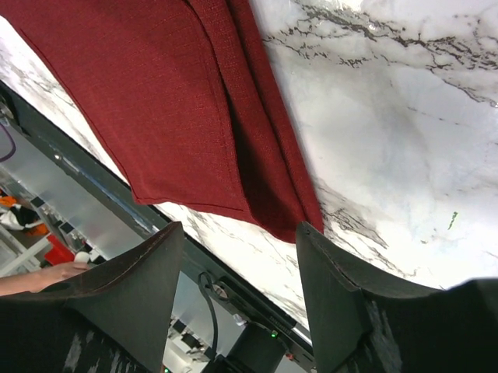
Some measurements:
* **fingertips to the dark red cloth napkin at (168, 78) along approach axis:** 10.5 cm
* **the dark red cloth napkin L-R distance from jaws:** 4.8 cm to the left
